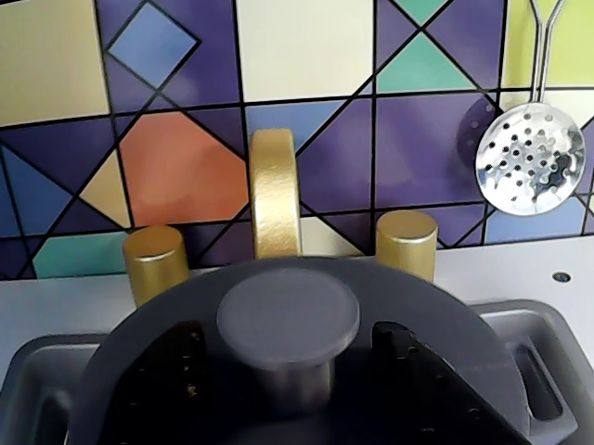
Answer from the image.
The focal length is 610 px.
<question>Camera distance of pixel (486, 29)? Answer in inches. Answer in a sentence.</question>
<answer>From the viewpoint of this photo, pixel (486, 29) is 9.6 inches away.</answer>
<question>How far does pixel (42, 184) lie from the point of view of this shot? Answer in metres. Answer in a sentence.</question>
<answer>Looking through the camera, pixel (42, 184) is about 0.265 metres away.</answer>
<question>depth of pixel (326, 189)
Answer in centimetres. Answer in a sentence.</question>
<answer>From the lens, pixel (326, 189) is about 27.7 centimetres away.</answer>
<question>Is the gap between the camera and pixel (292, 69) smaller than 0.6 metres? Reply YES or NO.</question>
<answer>YES.</answer>
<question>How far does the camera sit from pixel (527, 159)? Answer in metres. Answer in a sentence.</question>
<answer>Along the camera's viewing axis, pixel (527, 159) is 0.259 metres out.</answer>
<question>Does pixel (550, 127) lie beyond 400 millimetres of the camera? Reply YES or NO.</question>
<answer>NO.</answer>
